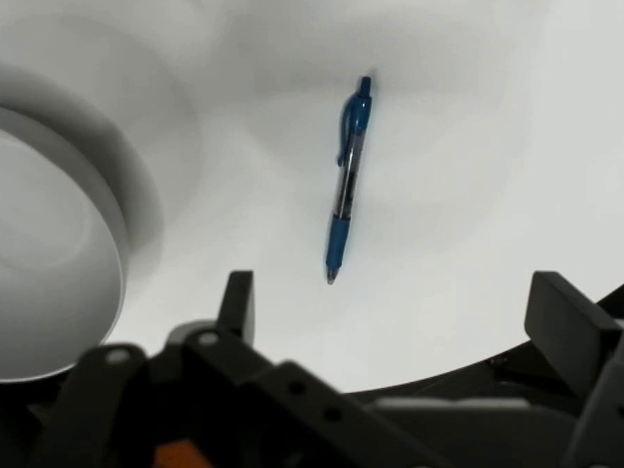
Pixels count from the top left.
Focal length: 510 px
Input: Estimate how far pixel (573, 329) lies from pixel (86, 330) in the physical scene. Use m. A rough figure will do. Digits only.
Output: 0.27
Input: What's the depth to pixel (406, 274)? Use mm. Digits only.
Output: 362
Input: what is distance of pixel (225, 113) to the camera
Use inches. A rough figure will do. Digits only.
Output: 12
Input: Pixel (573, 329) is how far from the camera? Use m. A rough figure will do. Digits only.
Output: 0.14
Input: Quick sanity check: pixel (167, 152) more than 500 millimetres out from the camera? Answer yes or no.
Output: No.
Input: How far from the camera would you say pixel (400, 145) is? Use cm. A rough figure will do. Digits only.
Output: 31
